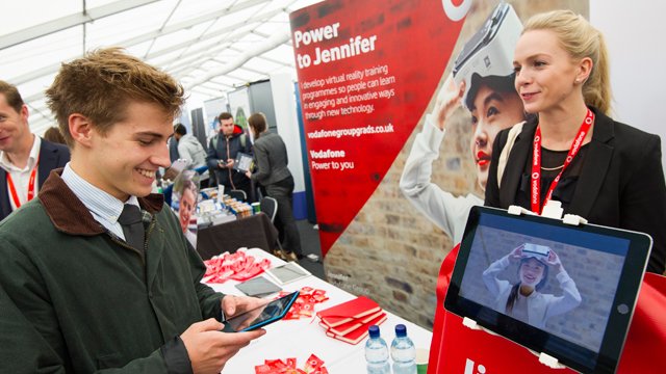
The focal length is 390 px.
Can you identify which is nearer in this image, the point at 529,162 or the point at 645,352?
the point at 645,352

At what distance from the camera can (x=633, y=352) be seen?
2.07ft

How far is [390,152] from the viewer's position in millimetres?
2830

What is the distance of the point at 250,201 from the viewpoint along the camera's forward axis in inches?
245

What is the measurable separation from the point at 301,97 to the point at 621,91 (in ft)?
7.77

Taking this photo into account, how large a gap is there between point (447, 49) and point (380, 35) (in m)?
0.54

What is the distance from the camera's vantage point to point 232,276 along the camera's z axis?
2551 mm

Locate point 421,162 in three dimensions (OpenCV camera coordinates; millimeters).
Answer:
(595, -163, 2631)

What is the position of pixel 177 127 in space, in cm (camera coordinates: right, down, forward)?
(-281, -108, 712)

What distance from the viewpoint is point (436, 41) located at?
7.80ft

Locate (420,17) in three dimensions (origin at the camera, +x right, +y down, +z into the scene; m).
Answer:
(0.54, -1.05, 2.42)

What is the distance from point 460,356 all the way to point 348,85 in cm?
243

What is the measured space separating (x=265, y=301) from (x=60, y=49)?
243 inches

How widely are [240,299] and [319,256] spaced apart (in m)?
3.89

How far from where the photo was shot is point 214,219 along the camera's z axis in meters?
3.78

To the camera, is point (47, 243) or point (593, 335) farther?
point (47, 243)

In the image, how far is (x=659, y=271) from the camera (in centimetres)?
127

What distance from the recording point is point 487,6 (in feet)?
6.91

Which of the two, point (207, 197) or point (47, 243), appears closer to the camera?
point (47, 243)

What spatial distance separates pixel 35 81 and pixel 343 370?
7.78 m

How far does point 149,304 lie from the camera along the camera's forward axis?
1.07 m

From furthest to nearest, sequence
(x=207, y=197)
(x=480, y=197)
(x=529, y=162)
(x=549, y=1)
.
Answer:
(x=207, y=197)
(x=480, y=197)
(x=549, y=1)
(x=529, y=162)

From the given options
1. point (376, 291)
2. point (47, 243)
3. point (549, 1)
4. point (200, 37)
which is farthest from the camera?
point (200, 37)
